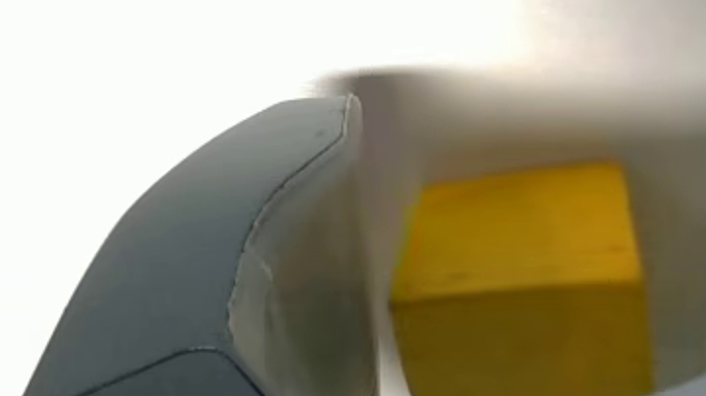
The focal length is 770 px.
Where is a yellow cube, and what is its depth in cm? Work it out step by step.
Location: (518, 306)
Edge pixels: (393, 308), (642, 277)
Size in pixels = sqrt((642 - 393)**2 + (308 - 277)**2) = 251 px
True size ~ 3.8 cm
Distance from the camera = focal length * true size / size in pixels = 770 * 3.8 / 251 = 11.7 cm
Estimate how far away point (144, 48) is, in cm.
15.7
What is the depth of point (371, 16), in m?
0.14
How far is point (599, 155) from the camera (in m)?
0.15
